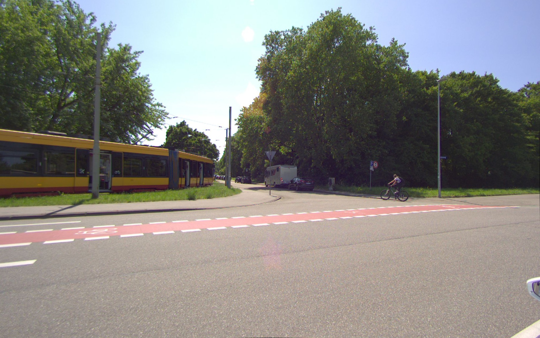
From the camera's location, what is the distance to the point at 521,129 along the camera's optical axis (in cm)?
4315

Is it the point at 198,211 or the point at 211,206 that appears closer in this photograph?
the point at 198,211

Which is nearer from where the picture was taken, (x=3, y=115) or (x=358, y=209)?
(x=358, y=209)

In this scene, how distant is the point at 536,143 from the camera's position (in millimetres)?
45058

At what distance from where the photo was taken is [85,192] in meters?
14.7

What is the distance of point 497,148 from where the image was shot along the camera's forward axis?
1642 inches

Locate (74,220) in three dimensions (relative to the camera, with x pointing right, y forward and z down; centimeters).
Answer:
(-601, 842, 143)

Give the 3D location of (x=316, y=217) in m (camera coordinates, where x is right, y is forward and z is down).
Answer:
(1.52, 9.48, 1.53)

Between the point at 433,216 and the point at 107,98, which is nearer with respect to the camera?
the point at 433,216

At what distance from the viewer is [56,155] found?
55.3 ft

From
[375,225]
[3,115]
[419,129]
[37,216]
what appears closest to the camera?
[375,225]

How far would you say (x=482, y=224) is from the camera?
8.60 metres

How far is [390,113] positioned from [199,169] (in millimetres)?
22621

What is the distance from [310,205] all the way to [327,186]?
16.6 meters

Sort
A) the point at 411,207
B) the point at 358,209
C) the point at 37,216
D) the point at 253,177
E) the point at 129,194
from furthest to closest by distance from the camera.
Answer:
the point at 253,177
the point at 129,194
the point at 411,207
the point at 358,209
the point at 37,216

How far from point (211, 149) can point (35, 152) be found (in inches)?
2433

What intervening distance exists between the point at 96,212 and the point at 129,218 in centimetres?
225

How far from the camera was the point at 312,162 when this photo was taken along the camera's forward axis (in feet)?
114

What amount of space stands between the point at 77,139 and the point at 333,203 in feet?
48.2

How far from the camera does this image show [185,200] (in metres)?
13.9

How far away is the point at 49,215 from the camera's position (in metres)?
9.64

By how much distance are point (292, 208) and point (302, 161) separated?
86.3ft

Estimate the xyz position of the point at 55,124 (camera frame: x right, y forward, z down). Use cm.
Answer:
(-2502, 3204, -523)
